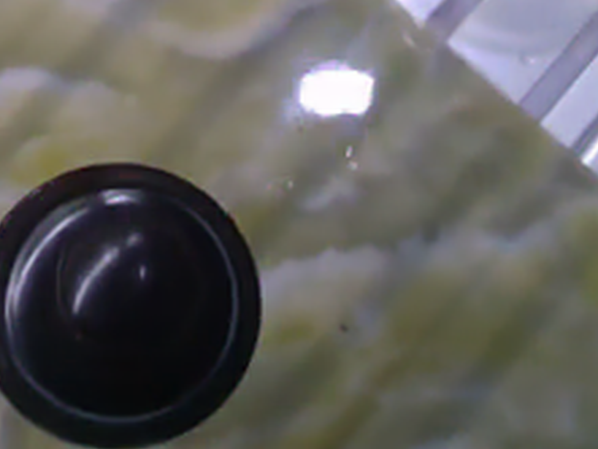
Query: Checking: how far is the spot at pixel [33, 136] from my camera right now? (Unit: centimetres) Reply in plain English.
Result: From the viewpoint of this photo, the spot at pixel [33, 136] is 37.9 cm away.
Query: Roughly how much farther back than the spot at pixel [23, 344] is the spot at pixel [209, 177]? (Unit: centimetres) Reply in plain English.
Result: With the spot at pixel [23, 344] set to zero depth, the spot at pixel [209, 177] sits at 13.4 cm.
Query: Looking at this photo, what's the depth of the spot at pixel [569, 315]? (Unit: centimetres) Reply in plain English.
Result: The spot at pixel [569, 315] is at a depth of 40.6 cm.
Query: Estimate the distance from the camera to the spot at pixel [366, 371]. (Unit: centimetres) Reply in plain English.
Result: From the lens, the spot at pixel [366, 371] is about 39.1 cm away.
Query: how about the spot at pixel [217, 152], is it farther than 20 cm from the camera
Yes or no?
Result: Yes.
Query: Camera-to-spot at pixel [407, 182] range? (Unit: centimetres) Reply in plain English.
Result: The distance from the camera to the spot at pixel [407, 182] comes out to 40.2 cm.
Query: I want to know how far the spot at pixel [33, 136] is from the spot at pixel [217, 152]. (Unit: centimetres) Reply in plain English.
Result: A straight line from the spot at pixel [33, 136] to the spot at pixel [217, 152] would be 5.9 cm long.
